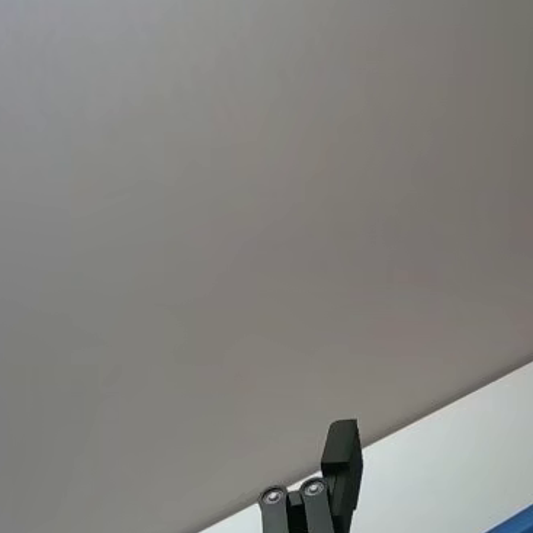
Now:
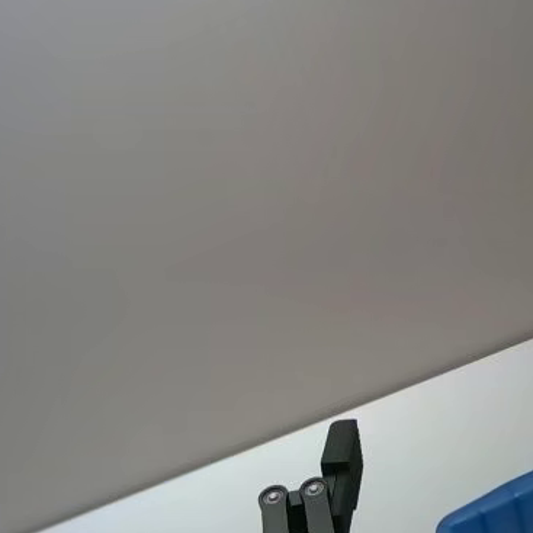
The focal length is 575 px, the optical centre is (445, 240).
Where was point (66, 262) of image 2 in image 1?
[17, 345]
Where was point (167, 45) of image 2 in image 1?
[111, 117]
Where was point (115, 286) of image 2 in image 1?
[72, 365]
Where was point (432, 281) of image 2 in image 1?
[400, 327]
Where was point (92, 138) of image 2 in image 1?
[38, 217]
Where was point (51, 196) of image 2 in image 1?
out of view
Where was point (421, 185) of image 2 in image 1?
[381, 233]
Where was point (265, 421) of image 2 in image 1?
[239, 489]
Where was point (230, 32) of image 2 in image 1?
[175, 99]
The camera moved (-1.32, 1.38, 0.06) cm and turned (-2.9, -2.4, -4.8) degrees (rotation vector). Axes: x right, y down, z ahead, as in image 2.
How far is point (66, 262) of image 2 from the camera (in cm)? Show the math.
In image 1: (17, 345)
Lens distortion: too large to triangulate
Depth by eye: about 46.0 cm
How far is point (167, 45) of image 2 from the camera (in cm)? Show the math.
In image 1: (111, 117)
Lens distortion: small
Corrected for the turn = (111, 117) rotated by (2.9, 2.4, 4.8) degrees = (151, 63)
Parallax in y = 63 - 45 = 18 px
Pixels from centre = 63 - 240 = -177 px
Depth = (focal length * move down - pixels from centre * move ahead) / parallax = (575 * 1.38 - (-177) * 0.06) / 18 = (793.5 - (-10.62)) / 18 = 804.12 / 18 = 44.7 cm
